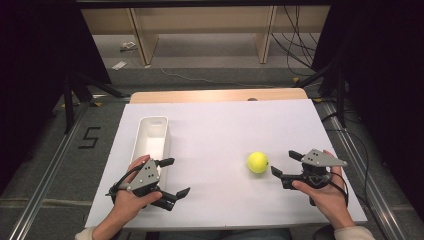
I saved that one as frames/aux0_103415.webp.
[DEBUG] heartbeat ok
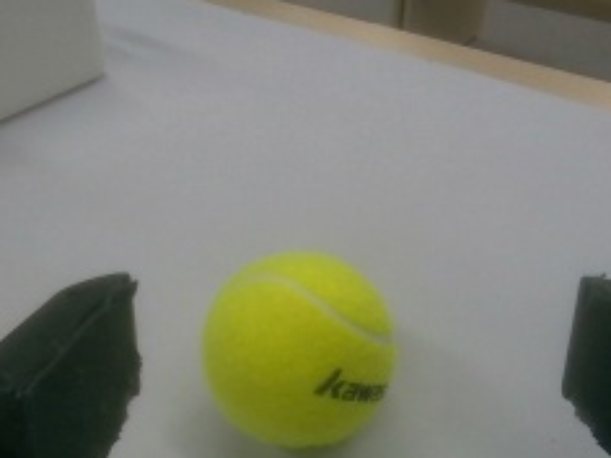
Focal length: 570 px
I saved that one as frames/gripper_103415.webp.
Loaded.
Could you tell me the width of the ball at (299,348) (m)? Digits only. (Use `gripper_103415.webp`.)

0.064

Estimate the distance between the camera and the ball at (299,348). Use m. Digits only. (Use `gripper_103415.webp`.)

0.169

